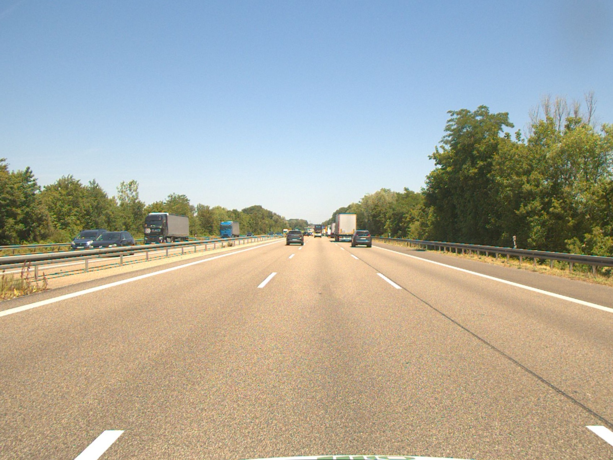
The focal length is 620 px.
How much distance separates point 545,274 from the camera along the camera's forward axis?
22730 millimetres

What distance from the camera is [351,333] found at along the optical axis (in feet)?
30.5

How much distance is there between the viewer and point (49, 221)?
68.5 m

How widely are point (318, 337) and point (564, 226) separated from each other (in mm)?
33315

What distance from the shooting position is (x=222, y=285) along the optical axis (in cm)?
1707

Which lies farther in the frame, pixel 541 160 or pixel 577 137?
pixel 541 160

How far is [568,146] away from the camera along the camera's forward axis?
3787cm

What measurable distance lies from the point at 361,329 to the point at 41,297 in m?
7.81

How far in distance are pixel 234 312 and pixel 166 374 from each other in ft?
15.7

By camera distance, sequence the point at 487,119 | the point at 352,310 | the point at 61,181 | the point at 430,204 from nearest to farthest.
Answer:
the point at 352,310, the point at 487,119, the point at 430,204, the point at 61,181

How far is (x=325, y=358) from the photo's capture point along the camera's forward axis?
294 inches

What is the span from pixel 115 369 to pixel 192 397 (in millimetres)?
1433

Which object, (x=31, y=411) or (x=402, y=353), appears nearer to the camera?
(x=31, y=411)

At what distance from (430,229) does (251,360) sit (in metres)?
65.6

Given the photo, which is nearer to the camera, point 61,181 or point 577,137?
point 577,137

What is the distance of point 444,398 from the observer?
5.64m

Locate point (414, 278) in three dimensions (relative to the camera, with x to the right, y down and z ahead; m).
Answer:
(3.57, 1.52, 20.34)

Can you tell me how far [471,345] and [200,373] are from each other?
371cm

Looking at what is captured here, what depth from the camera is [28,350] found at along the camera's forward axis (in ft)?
25.9

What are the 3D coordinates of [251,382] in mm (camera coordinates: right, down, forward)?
(-547, 1463, 6262)

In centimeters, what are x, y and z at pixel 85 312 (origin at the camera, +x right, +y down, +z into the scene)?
(-396, 142, 1130)

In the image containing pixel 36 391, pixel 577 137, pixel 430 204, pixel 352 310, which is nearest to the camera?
pixel 36 391

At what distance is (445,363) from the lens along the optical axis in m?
7.19
